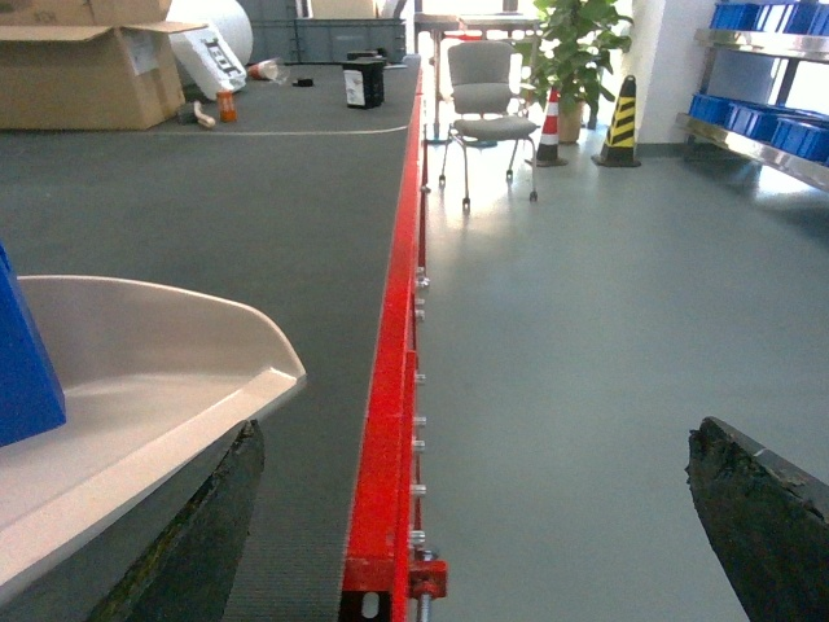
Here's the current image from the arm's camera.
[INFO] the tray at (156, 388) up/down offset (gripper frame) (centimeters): 8.6 down
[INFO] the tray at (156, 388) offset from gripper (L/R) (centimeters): 14.3 left
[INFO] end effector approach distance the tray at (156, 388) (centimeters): 12.4
